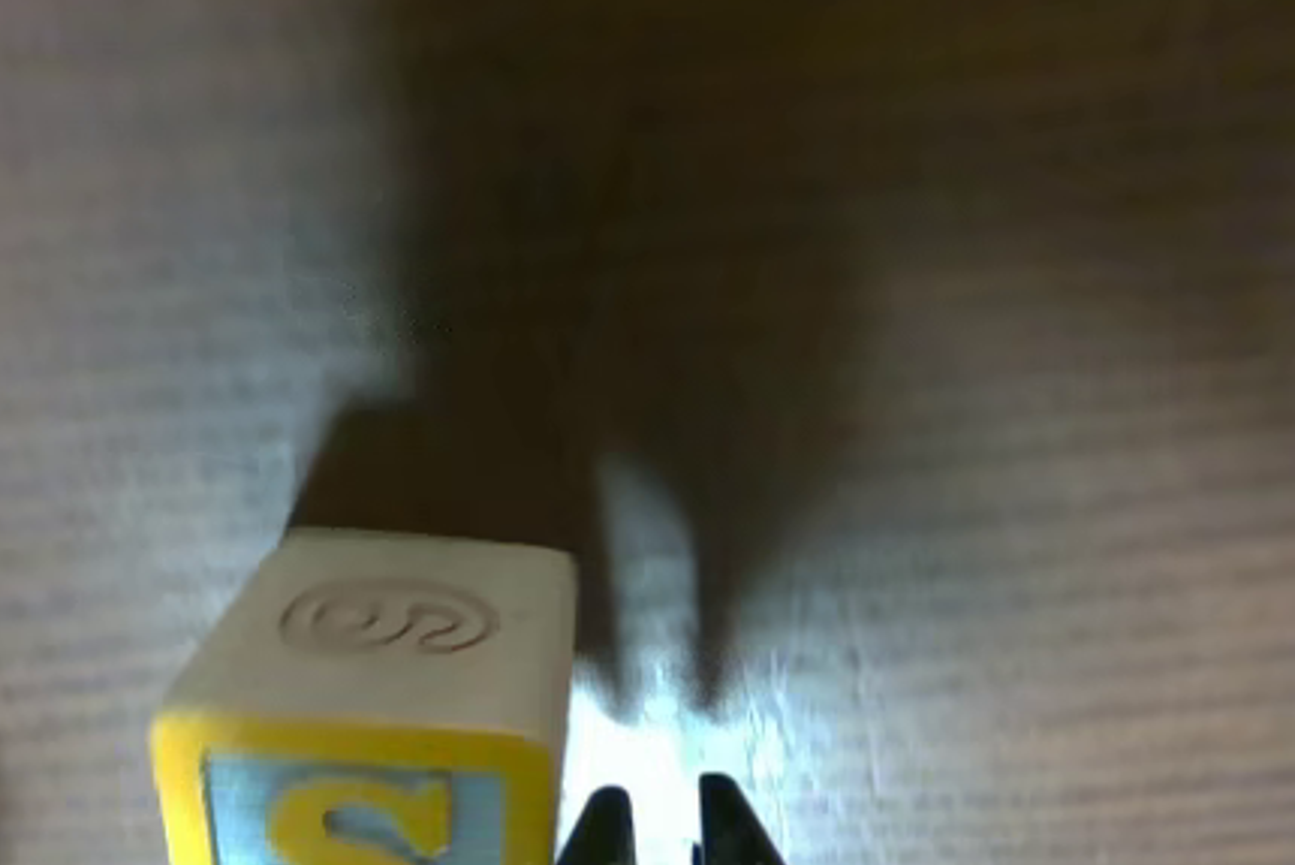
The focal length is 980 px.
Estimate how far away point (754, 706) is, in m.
0.106
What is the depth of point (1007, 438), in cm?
9.4
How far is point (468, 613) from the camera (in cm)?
8.7
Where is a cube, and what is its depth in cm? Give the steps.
Location: (359, 721)
Opposite edges: (156, 758), (555, 785)
Apparent size = sqrt((555 - 156)**2 + (785 - 758)**2) = 400 px
True size ~ 3.1 cm
Depth = focal length * true size / apparent size = 980 * 3.1 / 400 = 7.6 cm
